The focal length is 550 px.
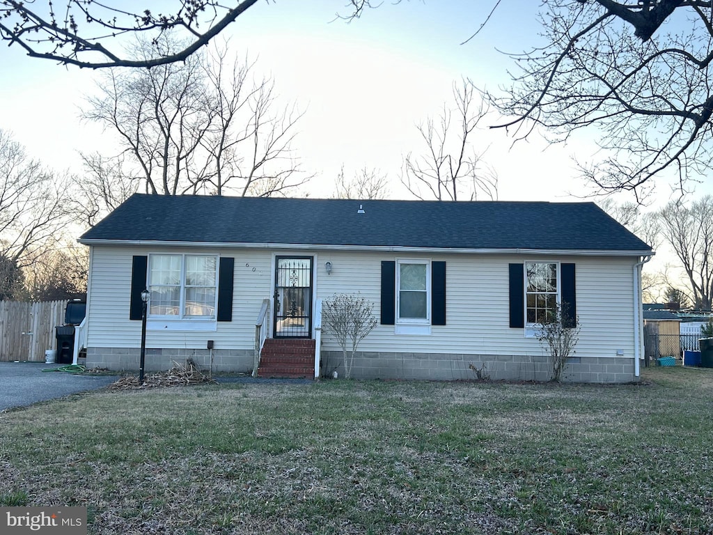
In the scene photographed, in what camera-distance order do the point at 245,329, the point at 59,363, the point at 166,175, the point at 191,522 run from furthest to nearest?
1. the point at 166,175
2. the point at 59,363
3. the point at 245,329
4. the point at 191,522

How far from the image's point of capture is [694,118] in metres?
4.80

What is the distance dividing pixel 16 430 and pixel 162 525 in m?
3.50

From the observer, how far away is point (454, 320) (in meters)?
12.9

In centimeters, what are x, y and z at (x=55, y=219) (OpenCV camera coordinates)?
(-1496, -240, 2725)

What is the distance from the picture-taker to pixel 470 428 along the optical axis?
22.0 ft

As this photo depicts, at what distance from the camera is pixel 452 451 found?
5.64 metres

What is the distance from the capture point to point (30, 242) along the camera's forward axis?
26703mm

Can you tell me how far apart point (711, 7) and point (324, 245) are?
375 inches

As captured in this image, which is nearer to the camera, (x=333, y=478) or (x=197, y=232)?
(x=333, y=478)

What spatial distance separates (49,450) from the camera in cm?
535

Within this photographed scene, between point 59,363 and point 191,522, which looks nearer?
point 191,522

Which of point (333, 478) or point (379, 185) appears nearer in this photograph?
point (333, 478)

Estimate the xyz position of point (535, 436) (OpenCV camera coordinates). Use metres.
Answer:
(2.07, 1.96, 6.36)

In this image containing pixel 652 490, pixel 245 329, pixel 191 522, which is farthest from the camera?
pixel 245 329

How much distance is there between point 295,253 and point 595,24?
944 centimetres

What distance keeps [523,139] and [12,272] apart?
25.1 m

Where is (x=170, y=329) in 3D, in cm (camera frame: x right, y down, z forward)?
(-438, 145, 1291)

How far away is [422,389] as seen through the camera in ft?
35.3

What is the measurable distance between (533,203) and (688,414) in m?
8.87

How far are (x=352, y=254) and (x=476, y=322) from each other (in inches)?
131

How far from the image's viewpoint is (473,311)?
42.4 feet

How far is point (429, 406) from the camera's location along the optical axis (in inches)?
332
